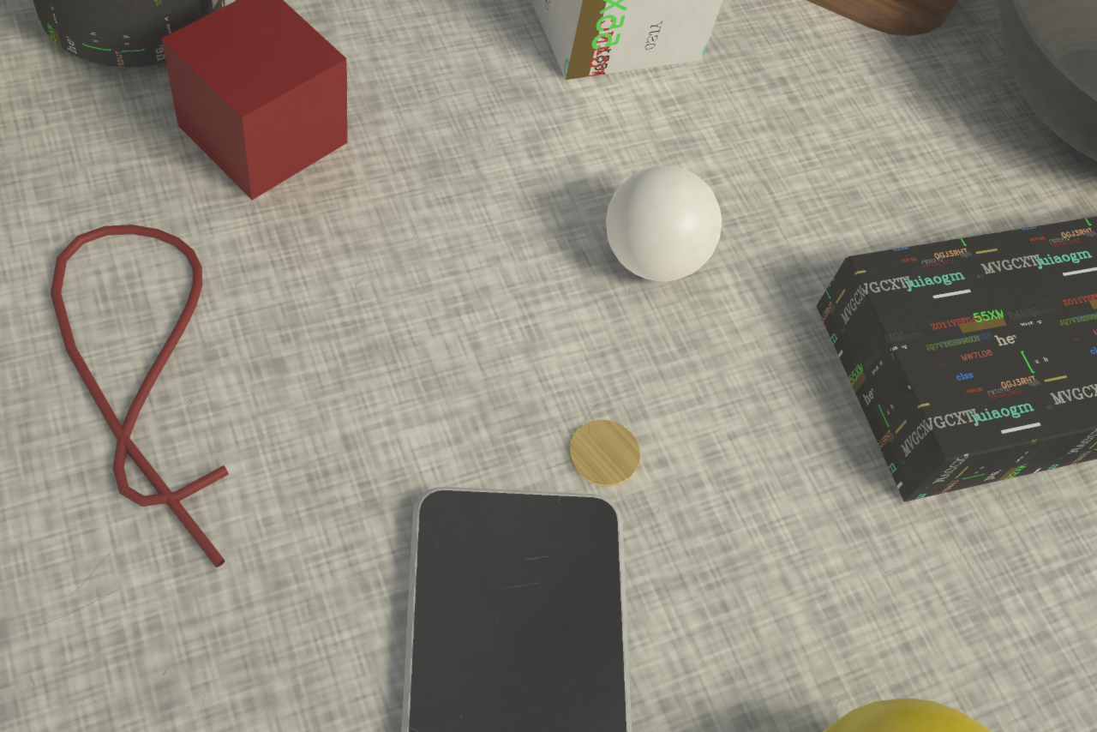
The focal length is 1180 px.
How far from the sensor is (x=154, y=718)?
1.138 ft

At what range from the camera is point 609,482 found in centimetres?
40.4

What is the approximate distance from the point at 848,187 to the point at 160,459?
0.957ft

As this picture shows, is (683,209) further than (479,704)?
Yes

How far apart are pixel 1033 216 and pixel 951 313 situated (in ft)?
0.351

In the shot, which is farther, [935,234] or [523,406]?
[935,234]

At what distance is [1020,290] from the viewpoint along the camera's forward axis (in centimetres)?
43.0

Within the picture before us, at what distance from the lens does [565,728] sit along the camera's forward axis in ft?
1.162

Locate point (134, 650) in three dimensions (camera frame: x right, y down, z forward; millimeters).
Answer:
(-125, 86, 356)

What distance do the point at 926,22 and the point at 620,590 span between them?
0.316 m

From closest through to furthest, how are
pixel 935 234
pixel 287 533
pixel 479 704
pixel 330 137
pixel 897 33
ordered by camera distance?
pixel 479 704 → pixel 287 533 → pixel 330 137 → pixel 935 234 → pixel 897 33

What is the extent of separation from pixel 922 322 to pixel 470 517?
0.173 m

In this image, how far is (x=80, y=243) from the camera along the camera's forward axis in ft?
1.383

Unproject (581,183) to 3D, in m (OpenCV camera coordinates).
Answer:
(0.013, -0.073, 0.471)

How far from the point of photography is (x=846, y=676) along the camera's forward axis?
383 mm

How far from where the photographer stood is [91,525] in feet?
1.224

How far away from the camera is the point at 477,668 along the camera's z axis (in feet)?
1.179
